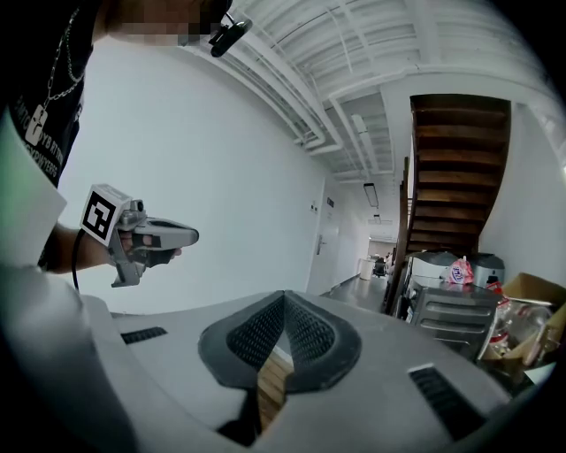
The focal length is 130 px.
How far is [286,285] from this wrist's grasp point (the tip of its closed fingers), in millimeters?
1671

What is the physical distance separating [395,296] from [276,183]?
2090mm

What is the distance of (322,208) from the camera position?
219.0cm

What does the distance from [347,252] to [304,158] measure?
274.2 centimetres

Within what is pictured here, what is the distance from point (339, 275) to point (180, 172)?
3.567 m

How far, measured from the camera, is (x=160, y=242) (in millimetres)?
163

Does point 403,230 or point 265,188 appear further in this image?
point 403,230

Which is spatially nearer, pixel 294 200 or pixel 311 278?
pixel 294 200

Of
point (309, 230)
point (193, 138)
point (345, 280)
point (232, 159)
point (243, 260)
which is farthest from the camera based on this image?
point (345, 280)

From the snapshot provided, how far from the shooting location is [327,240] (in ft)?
7.947

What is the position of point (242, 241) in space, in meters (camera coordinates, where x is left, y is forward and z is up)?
(0.363, 1.157, -0.135)

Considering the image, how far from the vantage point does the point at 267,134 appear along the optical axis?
127.2cm

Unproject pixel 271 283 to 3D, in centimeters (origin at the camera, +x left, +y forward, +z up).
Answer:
(14.0, 143.6, -64.2)

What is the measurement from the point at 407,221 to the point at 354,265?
274.2 centimetres

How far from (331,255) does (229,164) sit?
2.396m

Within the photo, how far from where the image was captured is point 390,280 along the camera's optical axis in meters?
2.145

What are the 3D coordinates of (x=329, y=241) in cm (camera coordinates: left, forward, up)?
(-88.4, 247.9, -29.2)

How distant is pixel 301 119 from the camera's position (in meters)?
1.426

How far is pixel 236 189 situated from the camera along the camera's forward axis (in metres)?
1.083

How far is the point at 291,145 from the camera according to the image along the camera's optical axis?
1.555 meters

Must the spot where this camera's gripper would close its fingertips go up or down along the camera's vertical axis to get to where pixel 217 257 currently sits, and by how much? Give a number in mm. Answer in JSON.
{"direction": "down", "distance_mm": 195}

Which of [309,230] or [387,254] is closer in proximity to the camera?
[309,230]

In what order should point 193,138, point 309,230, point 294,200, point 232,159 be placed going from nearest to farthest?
point 193,138
point 232,159
point 294,200
point 309,230

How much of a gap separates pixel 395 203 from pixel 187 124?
15.851 feet

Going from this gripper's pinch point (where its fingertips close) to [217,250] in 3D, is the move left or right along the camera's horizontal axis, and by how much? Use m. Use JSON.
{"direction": "left", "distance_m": 0.513}

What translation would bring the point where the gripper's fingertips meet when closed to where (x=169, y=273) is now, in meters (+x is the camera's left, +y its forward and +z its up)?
(0.773, 0.613, -0.269)

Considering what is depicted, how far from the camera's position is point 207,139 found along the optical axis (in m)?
0.849
